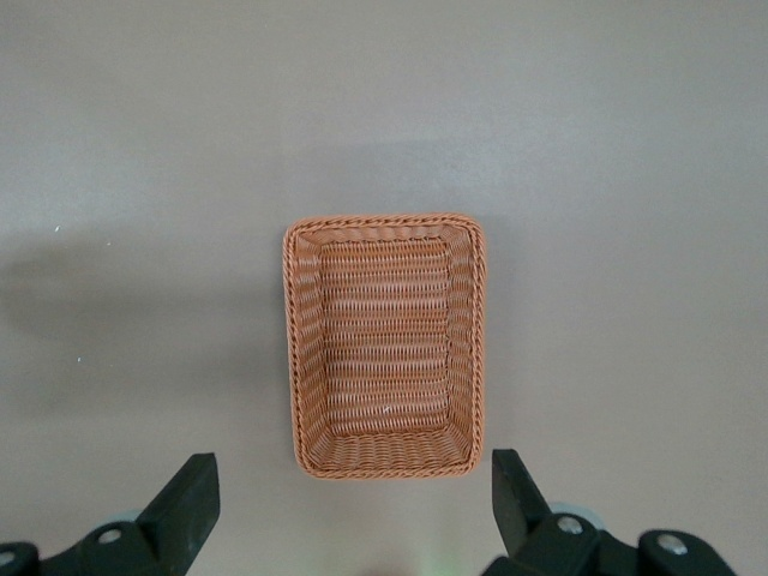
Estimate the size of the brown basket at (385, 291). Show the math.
True span: about 32.8 cm
Edge pixels: (383, 216), (390, 476)
Apparent span = sqrt((390 - 383)^2 + (476 - 216)^2) = 260 px
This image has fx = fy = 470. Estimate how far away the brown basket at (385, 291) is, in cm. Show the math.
Distance = focal length * true span / apparent span = 470 * 32.8 / 260 = 59.3 cm
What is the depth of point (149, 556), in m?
0.10
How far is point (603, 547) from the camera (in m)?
0.10
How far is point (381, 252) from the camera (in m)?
0.61
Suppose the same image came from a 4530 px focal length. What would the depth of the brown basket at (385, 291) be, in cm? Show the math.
Distance = focal length * true span / apparent span = 4530 * 32.8 / 260 = 571.5 cm
